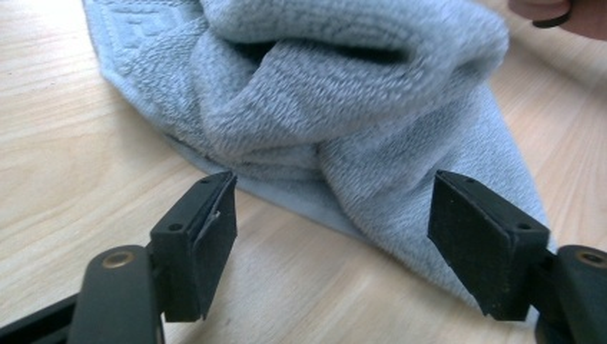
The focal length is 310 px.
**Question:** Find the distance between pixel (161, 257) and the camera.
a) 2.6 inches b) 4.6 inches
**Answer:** a

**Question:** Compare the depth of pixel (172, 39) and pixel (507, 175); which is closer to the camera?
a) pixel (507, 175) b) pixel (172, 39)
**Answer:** b

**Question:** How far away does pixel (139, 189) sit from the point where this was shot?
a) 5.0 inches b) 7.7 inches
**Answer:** a

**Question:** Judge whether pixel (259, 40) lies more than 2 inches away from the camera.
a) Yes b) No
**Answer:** a

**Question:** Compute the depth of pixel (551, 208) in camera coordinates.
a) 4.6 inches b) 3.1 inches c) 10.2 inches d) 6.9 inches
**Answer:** d

